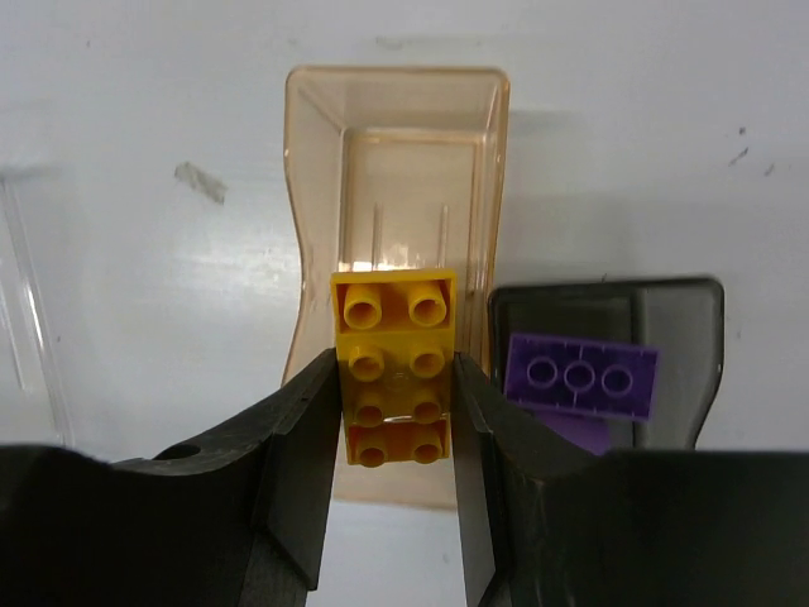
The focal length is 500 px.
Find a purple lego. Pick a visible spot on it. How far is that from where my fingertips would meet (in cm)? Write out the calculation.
Where the fingertips would meet: pixel (396, 363), depth ≈ 14.9 cm
Purple lego: pixel (554, 373), depth ≈ 21.3 cm
Ahead = object depth − fingertip depth = 21.3 − 14.9 = 6.4 cm
Right of the fingertips ≈ 6.5 cm
Down from the fingertips ≈ 1.3 cm
Total distance = √(ahead² + right² + down²) = √(6.4² + 6.5² + 1.3²) = 9.2 cm
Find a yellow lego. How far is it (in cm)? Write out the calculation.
Pixel: (395, 316)
Edge pixels: (340, 369), (450, 366)
Apparent span = √((450 − 340)² + (369 − 366)²) = 110 px
True span ≈ 3.0 cm
Distance = focal length × true span ÷ apparent span = 500 × 3.0 ÷ 110 = 13.6 cm
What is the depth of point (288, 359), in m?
0.253
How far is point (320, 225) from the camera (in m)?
0.246
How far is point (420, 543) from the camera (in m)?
0.252
